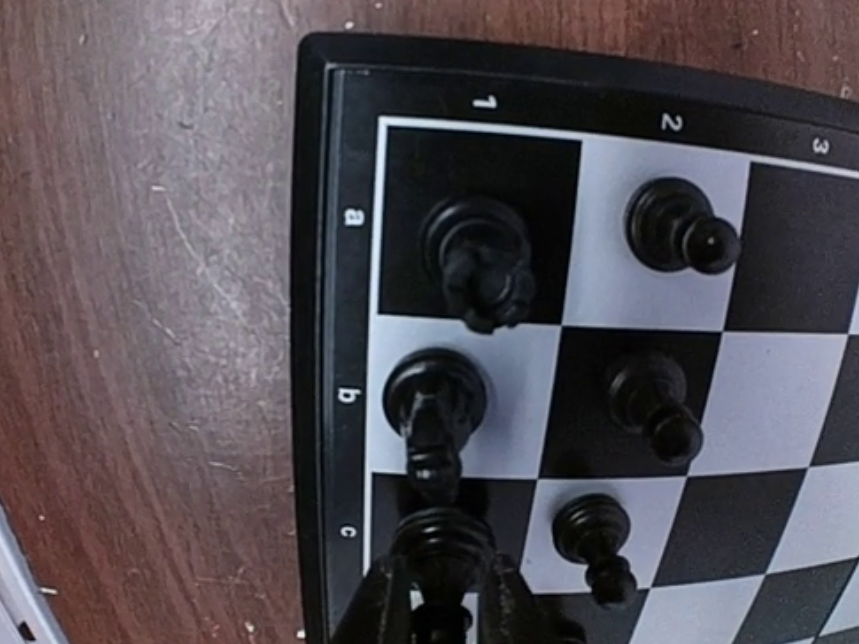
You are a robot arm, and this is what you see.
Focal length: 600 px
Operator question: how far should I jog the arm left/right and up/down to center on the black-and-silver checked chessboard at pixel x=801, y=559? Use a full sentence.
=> The alignment correction needed for the black-and-silver checked chessboard in the end effector's frame is 8.9 centimetres to the right and 2.8 centimetres down.
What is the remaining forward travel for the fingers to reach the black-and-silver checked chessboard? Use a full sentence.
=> The gripper's remaining advance to be level with the black-and-silver checked chessboard is 1.5 centimetres.
